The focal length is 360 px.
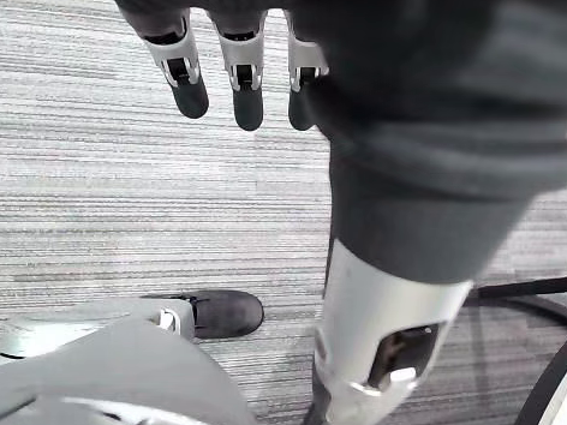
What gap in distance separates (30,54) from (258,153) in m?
0.386

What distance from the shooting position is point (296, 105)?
0.572 ft

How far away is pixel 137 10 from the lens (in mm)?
95

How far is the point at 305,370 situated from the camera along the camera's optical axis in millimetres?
525

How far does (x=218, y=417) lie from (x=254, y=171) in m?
0.493

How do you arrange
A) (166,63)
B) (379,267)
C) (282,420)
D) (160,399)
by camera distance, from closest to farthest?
(379,267)
(160,399)
(166,63)
(282,420)

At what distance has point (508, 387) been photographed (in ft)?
1.850

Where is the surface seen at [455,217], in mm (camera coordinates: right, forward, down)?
(29, 60, 1)

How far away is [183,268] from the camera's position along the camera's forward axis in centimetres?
53.2

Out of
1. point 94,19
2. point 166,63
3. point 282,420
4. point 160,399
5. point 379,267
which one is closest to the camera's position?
point 379,267

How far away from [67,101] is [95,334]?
513 mm

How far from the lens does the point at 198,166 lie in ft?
1.895

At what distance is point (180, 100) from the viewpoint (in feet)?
0.589

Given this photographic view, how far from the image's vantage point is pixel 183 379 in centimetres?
14.0

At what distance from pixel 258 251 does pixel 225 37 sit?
1.410 feet

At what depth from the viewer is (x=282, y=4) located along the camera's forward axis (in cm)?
7.7

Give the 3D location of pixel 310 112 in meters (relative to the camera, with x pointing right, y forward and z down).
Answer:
(0.005, 0.069, -0.019)

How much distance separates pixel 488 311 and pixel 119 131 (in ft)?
2.148

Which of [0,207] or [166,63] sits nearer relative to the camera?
[166,63]

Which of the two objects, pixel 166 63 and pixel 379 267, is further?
pixel 166 63

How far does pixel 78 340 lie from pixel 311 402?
42.4 cm

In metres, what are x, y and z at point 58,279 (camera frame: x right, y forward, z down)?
(-0.307, 0.502, 0.091)
